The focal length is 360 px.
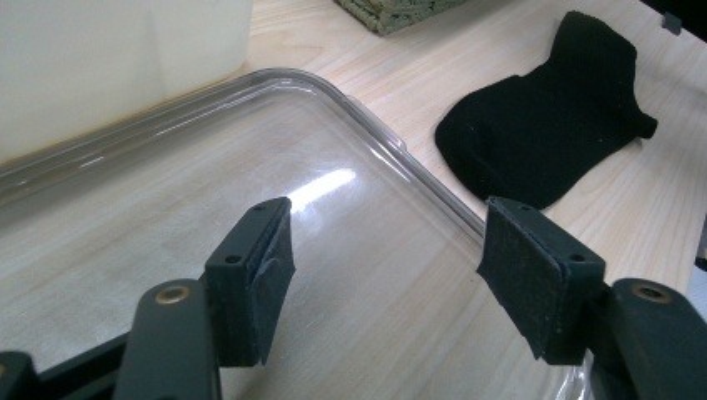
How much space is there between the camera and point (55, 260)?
11.8 cm

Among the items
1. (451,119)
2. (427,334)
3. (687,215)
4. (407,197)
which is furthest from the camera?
(687,215)

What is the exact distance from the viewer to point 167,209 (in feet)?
0.452

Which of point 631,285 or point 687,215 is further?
point 687,215

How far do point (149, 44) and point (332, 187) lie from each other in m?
0.090

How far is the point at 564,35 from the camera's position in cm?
30.0

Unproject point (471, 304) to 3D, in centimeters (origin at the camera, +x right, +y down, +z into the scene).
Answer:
(4.9, 4.4, 15.2)

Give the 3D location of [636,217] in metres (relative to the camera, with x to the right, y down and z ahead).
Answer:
(0.168, 0.010, 0.213)

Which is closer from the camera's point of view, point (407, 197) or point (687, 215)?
point (407, 197)

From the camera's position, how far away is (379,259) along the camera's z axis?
15.2cm

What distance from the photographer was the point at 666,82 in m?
0.325

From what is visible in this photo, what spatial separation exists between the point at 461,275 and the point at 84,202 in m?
0.151

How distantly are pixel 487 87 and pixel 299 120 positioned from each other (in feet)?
0.434

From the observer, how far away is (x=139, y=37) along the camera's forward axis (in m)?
0.127

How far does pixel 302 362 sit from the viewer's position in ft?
0.404

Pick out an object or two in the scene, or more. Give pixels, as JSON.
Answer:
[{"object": "clear plastic tray", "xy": [392, 150]}]

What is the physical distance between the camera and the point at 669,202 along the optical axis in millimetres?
231

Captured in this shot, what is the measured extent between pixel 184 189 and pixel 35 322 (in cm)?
6.1
